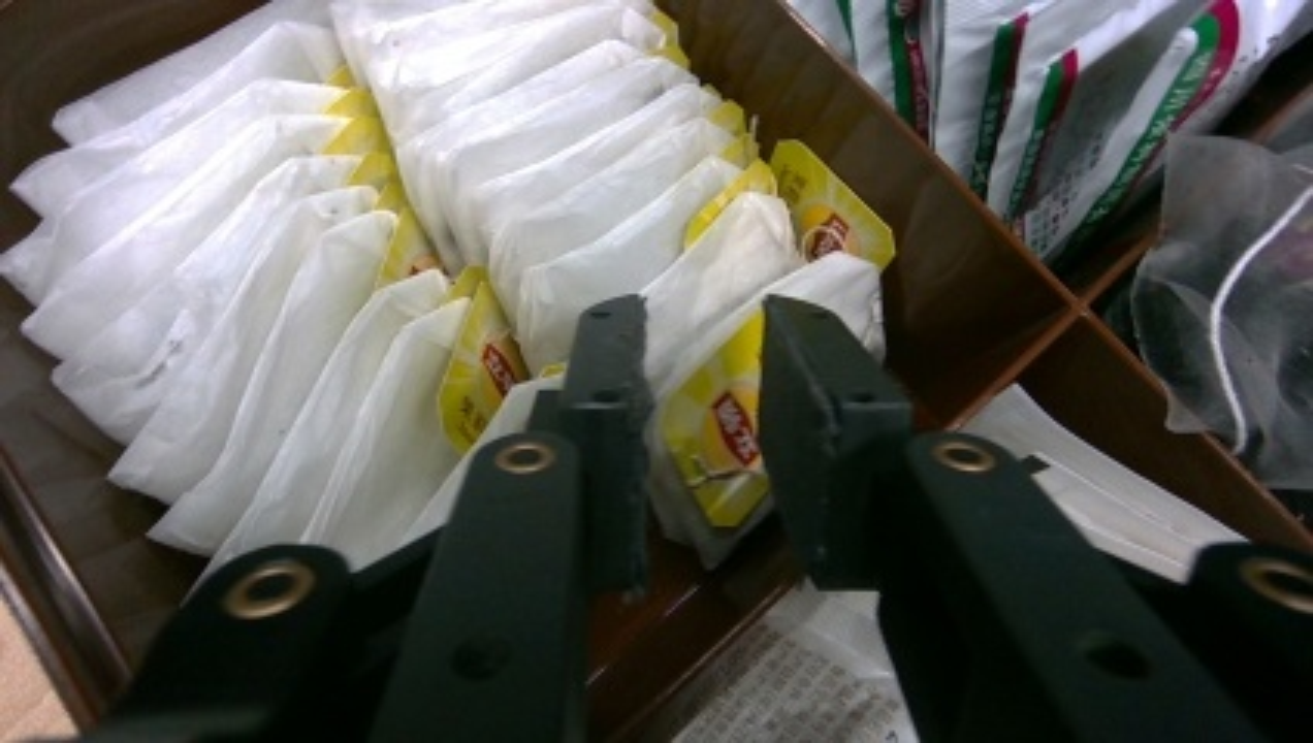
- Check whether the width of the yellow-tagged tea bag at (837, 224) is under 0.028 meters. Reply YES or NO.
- YES.
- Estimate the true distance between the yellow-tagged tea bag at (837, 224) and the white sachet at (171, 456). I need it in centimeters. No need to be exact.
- 11 centimeters.
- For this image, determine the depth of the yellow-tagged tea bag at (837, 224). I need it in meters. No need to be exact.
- 0.13 meters.
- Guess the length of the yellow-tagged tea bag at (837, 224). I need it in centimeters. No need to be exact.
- 3 centimeters.
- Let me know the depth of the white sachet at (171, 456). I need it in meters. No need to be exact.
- 0.09 meters.
